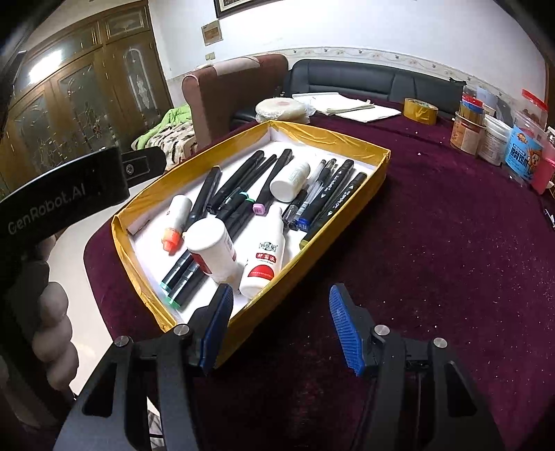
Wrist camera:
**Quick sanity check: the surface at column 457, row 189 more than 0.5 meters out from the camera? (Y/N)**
N

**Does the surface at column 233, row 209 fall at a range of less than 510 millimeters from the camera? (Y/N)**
Y

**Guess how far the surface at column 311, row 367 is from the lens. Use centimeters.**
Around 13 centimeters

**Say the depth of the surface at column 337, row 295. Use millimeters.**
Around 106 millimeters

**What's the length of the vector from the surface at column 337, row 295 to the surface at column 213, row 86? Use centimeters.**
Around 142 centimeters

